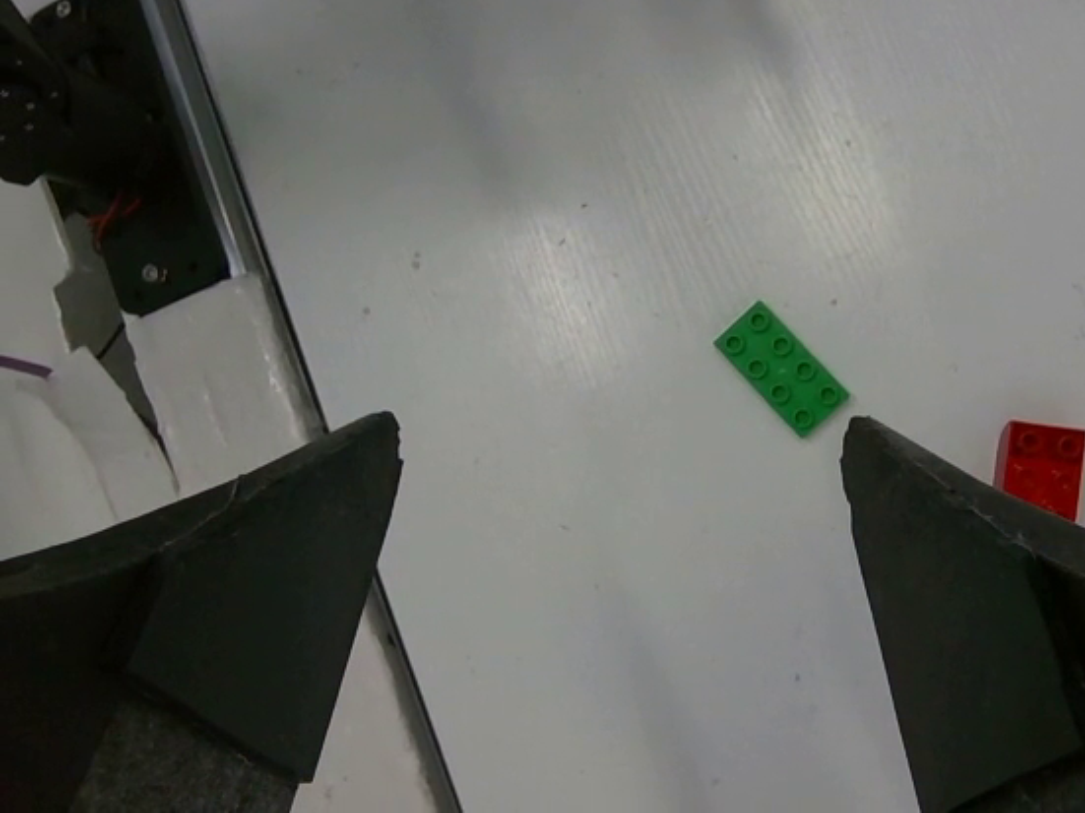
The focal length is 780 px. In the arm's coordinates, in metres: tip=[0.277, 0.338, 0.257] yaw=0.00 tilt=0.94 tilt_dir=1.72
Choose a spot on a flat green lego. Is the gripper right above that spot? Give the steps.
Flat green lego: pixel (780, 367)
Where the gripper would land: (736, 397)
Error right in the picture ≈ 0.023 m
Error up in the picture ≈ 0.015 m
Picture right, in the arm's axes = (cos(yaw), sin(yaw)) = (cos(0.00), sin(0.00)) = (1.000, 0.000)
Picture up, in the arm's axes = (-sin(yaw), cos(yaw)) = (0.000, 1.000)
Move = error right × picture right + error up × picture up = 0.023 × (1.000, 0.000) + 0.015 × (0.000, 1.000) = (0.023, 0.015) m
Goal = tip + move = (0.277, 0.338) + (0.023, 0.015) = (0.300, 0.353) m
Length of the move = √(0.023² + 0.015²) = 0.027 m
Lined up (within 0.02 m)? 0.027 ≥ 0.02, so no
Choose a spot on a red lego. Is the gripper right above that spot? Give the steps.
Red lego: pixel (1040, 469)
Where the gripper would land: (736, 397)
Error right in the picture ≈ 0.137 m
Error up in the picture ≈ -0.030 m
Picture right, in the arm's axes = (cos(yaw), sin(yaw)) = (cos(0.00), sin(0.00)) = (1.000, 0.000)
Picture up, in the arm's axes = (-sin(yaw), cos(yaw)) = (0.000, 1.000)
Move = error right × picture right + error up × picture up = 0.137 × (1.000, 0.000) + (-0.030) × (0.000, 1.000) = (0.137, -0.030) m
Goal = tip + move = (0.277, 0.338) + (0.137, -0.030) = (0.414, 0.308) m
Length of the move = √(0.137² + (-0.030)²) = 0.140 m
Lined up (within 0.02 m)? 0.140 ≥ 0.02, so no
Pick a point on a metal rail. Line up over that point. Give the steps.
Metal rail: pixel (207, 162)
Where the gripper would land: (736, 397)
Error right in the picture ≈ -0.304 m
Error up in the picture ≈ 0.133 m
Picture right, in the arm's axes = (cos(yaw), sin(yaw)) = (cos(0.00), sin(0.00)) = (1.000, 0.000)
Picture up, in the arm's axes = (-sin(yaw), cos(yaw)) = (0.000, 1.000)
Move = error right × picture right + error up × picture up = -0.304 × (1.000, 0.000) + 0.133 × (0.000, 1.000) = (-0.304, 0.133) m
Goal = tip + move = (0.277, 0.338) + (-0.304, 0.133) = (-0.027, 0.471) m
Length of the move = √((-0.304)² + 0.133²) = 0.332 m
Already lined up (within 0.02 m)? 0.332 ≥ 0.02, so no
